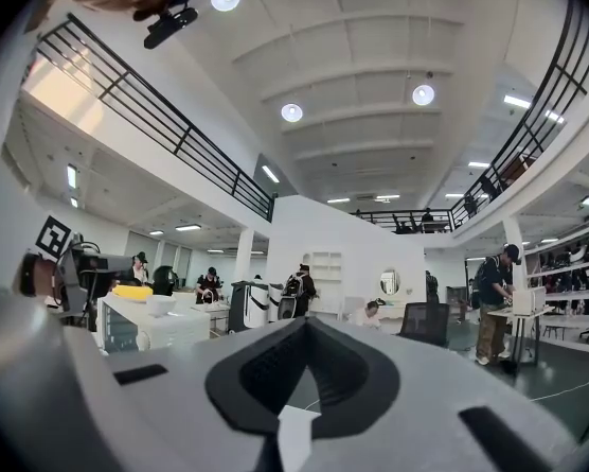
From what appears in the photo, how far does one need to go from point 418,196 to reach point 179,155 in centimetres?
952.3

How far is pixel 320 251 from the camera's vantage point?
379.3 cm

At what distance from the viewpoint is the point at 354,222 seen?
3752 millimetres

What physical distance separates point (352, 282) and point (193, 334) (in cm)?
337.7

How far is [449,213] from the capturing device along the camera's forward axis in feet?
13.476

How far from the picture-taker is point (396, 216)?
5.320 metres

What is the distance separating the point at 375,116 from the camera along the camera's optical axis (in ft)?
13.390

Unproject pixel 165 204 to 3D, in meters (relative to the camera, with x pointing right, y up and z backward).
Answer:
(-3.033, 0.747, -3.185)

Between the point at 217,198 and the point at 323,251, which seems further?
the point at 323,251

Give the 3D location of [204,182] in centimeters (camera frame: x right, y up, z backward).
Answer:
(-165.5, 97.2, -267.6)

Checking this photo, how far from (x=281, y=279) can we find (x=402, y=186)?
23.456 ft

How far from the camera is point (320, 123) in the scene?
15.697 feet

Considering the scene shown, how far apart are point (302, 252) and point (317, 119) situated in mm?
4429

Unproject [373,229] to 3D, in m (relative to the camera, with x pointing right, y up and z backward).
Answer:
(1.882, 0.157, -3.532)

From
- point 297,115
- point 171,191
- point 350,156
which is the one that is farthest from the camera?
point 350,156

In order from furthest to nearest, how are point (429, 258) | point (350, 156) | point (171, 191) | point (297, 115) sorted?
point (350, 156)
point (429, 258)
point (297, 115)
point (171, 191)

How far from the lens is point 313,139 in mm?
5457

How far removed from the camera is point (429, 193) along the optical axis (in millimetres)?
5676

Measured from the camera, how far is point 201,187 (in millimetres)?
2620

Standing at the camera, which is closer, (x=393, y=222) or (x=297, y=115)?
(x=297, y=115)

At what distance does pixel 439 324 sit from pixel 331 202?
7.924 m

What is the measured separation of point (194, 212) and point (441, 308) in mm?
4984
